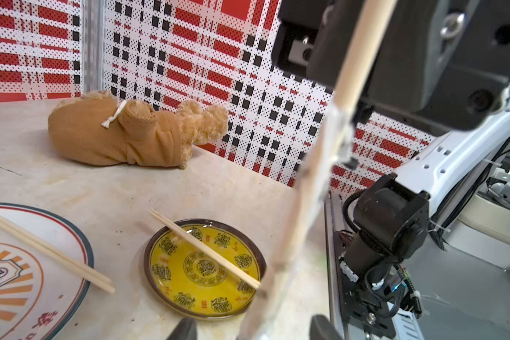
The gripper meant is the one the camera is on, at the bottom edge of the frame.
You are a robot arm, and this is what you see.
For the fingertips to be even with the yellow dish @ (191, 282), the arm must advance fourteen centimetres.
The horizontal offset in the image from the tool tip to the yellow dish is seven centimetres left.
